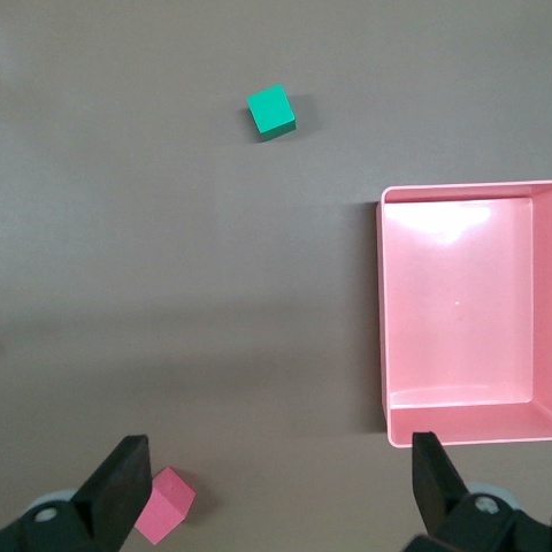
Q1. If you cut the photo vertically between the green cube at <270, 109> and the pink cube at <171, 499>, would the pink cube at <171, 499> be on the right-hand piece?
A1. No.

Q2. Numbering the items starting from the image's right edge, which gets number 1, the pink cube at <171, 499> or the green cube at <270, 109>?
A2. The green cube.

